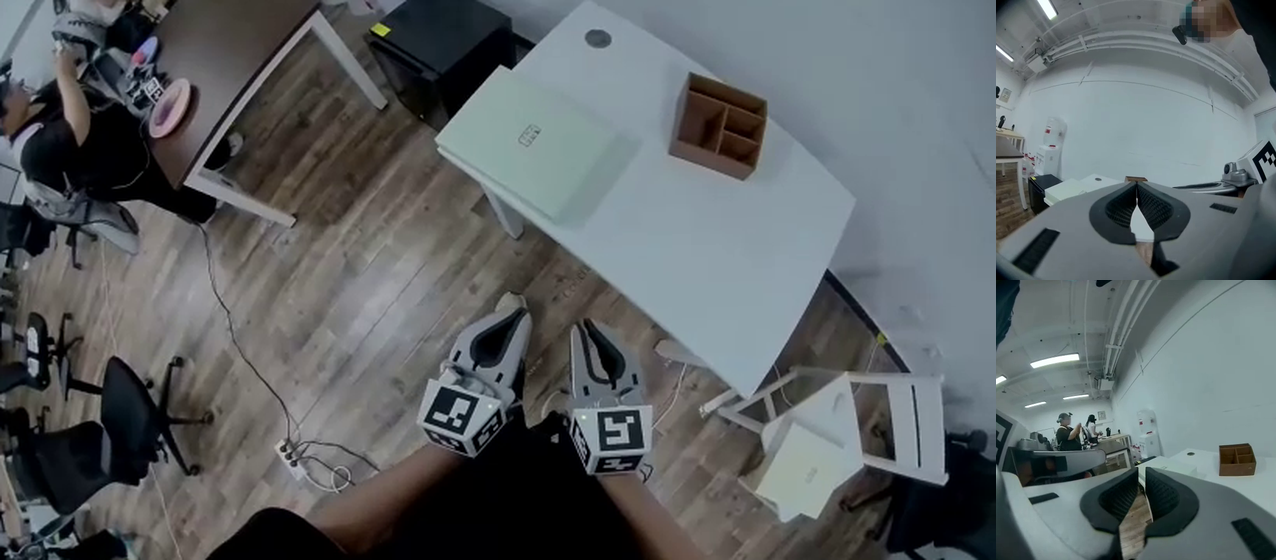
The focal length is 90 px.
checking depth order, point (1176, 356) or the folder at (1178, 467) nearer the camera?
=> the folder at (1178, 467)
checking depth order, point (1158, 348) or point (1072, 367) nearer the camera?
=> point (1158, 348)
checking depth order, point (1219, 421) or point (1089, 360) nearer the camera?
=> point (1219, 421)
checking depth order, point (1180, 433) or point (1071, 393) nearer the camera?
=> point (1180, 433)
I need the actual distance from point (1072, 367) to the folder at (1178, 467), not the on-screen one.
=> roughly 397.1 centimetres
